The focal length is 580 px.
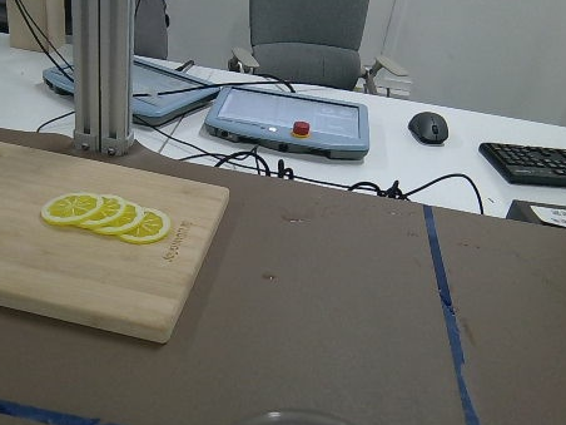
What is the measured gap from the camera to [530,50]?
2.49m

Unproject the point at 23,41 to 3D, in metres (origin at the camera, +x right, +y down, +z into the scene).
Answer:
(-0.585, -0.385, 1.276)

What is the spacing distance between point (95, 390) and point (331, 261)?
10.62 inches

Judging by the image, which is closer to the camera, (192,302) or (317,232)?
(192,302)

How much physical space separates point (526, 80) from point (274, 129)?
74.33 inches

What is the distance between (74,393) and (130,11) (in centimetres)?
40.4

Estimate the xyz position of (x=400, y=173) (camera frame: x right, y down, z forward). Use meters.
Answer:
(0.202, -0.067, 1.024)

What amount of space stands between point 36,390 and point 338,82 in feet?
6.08

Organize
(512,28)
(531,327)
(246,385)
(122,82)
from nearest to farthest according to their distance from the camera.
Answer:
1. (246,385)
2. (531,327)
3. (122,82)
4. (512,28)

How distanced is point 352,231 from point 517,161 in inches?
23.65

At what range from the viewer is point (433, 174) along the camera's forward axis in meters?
1.04

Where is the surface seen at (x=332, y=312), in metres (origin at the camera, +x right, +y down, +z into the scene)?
(0.044, 0.089, 0.518)

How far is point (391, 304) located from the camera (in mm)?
545

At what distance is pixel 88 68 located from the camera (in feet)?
2.09

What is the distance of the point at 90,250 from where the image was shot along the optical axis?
0.51 meters

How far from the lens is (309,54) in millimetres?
2077

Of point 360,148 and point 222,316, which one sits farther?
point 360,148

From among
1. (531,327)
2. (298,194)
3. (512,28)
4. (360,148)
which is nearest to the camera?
(531,327)

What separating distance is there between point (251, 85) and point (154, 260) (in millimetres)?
772

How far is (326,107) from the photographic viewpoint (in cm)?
116.3

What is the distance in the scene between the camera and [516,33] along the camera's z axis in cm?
245.8

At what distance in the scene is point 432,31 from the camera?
2477mm

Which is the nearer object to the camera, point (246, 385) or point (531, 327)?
point (246, 385)
